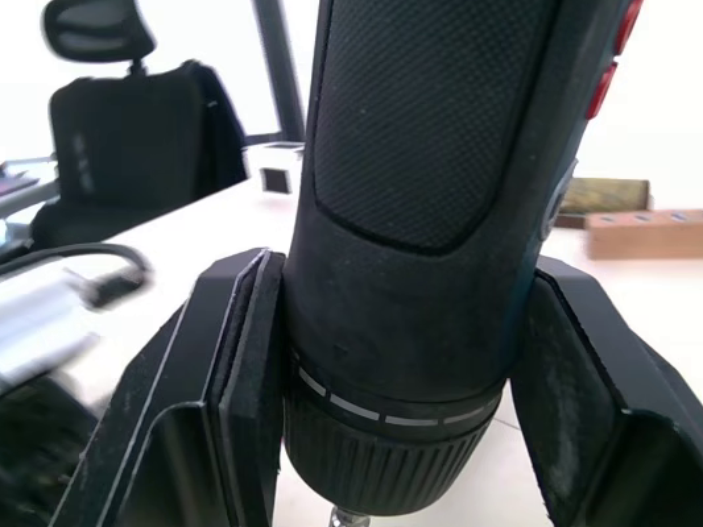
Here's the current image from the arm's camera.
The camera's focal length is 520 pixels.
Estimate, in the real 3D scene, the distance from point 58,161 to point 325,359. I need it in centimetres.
about 117.3 centimetres

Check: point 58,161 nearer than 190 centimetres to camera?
yep

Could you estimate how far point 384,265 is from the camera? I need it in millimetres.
about 64 millimetres

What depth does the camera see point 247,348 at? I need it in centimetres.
about 6.5 centimetres

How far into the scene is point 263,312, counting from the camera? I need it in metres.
about 0.072 metres

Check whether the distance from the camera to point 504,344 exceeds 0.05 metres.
yep

